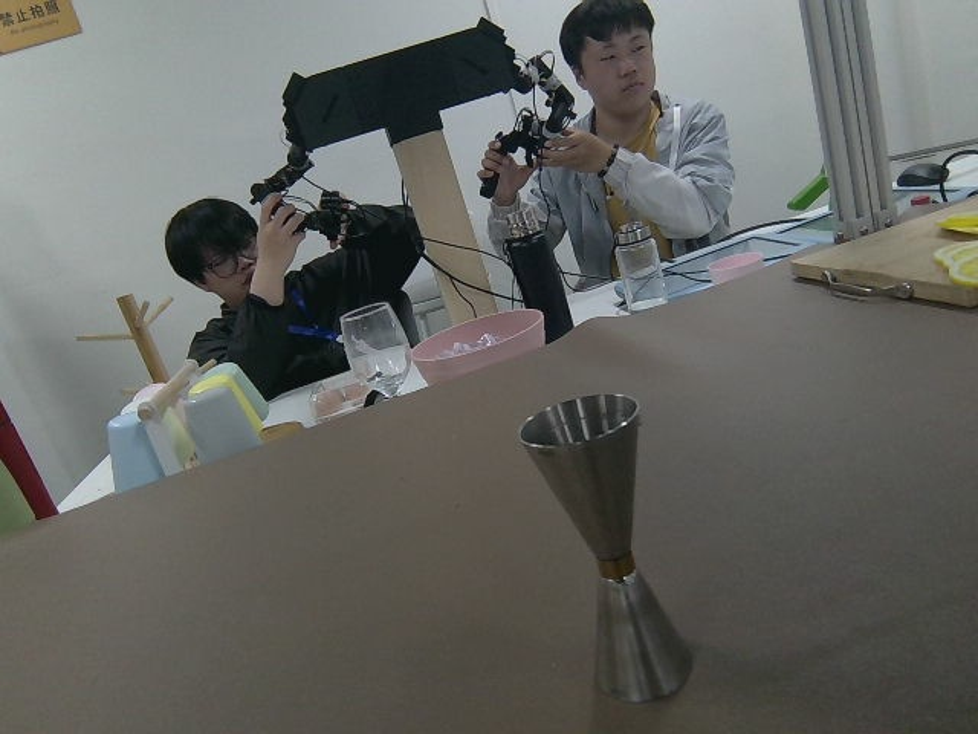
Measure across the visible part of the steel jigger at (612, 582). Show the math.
Actual size ~ 12.3 cm
Edges: (574, 400), (638, 700)
Apparent size = sqrt((638 - 574)**2 + (700 - 400)**2) = 307 px
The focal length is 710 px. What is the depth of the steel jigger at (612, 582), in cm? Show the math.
Distance from the camera = focal length * actual size / apparent size = 710 * 12.3 / 307 = 28.4 cm
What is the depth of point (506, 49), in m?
1.306
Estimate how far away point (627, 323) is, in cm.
80.0
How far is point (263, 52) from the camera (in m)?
2.419
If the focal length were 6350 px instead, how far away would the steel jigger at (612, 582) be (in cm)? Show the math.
Distance from the camera = focal length * actual size / apparent size = 6350 * 12.3 / 307 = 254.4 cm
